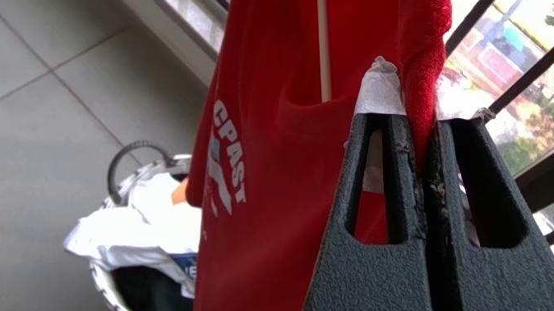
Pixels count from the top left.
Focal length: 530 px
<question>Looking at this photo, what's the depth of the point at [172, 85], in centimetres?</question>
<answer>143.5 cm.</answer>
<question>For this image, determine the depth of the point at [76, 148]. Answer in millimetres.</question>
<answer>1354 mm.</answer>
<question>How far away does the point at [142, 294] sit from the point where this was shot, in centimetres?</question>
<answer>97.3 cm.</answer>
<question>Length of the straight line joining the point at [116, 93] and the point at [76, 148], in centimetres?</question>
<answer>16.8 cm.</answer>
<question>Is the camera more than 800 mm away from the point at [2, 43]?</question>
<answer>Yep.</answer>
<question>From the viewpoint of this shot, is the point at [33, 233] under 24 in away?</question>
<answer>Nope.</answer>
